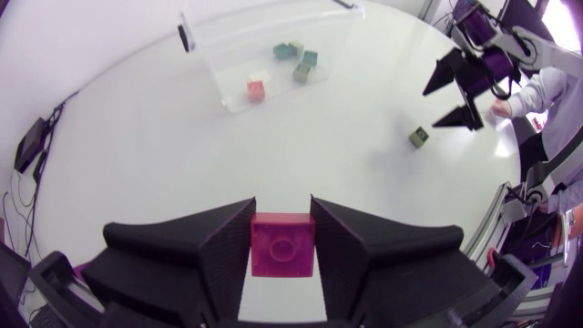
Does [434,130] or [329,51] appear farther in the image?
[434,130]

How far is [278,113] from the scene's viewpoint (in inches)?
14.67

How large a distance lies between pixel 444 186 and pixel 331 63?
1.101ft

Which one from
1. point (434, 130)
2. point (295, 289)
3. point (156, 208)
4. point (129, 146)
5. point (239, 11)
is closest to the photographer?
point (295, 289)

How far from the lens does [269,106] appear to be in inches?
14.98

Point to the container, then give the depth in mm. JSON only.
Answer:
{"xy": [265, 46], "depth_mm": 254}

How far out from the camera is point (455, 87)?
45.3 centimetres

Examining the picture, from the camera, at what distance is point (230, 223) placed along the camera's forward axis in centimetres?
6.4

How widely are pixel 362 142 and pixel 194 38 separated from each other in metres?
0.310

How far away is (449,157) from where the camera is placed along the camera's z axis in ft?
1.116

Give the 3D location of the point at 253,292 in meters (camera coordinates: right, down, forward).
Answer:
(-0.041, 0.200, 0.236)

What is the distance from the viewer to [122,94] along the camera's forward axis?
0.403 m

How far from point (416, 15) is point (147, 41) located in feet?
3.942

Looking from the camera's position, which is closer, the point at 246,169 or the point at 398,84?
the point at 246,169

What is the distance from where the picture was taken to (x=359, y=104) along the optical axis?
38.9 centimetres

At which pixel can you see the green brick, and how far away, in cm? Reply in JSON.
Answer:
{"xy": [418, 137], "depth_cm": 33.7}

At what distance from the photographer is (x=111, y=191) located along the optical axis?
0.290m

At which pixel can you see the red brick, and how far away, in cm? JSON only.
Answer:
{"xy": [283, 245], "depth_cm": 9.1}

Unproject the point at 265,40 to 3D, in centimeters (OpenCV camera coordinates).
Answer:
(-2.3, -14.2, 24.4)

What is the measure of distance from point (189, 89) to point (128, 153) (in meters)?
0.188
